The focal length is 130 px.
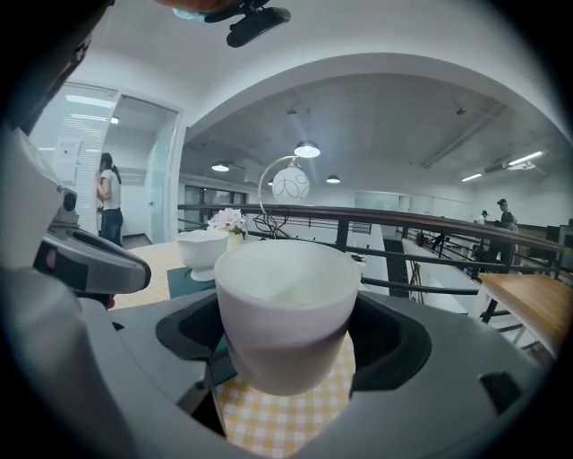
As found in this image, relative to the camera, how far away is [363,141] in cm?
295.8

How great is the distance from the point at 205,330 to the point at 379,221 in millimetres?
785

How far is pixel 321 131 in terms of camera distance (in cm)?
288.5

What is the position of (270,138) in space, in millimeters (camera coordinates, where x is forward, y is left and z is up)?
(3317, 440, 2443)

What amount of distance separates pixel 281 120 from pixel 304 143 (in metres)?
1.061

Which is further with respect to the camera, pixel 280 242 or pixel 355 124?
pixel 355 124

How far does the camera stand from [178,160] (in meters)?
1.453

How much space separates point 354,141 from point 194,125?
3.607 meters

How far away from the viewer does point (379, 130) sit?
2.419 m

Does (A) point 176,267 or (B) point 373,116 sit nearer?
(A) point 176,267

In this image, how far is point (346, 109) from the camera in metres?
2.067

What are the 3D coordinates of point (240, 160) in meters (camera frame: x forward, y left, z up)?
(4.296, 1.612, 2.353)

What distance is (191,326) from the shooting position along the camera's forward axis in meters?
0.044

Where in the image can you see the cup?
(286,306)

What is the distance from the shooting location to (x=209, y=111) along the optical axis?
3.990 ft

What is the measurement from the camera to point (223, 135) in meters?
3.104

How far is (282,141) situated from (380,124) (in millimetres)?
2517

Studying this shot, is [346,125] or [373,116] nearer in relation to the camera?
[373,116]
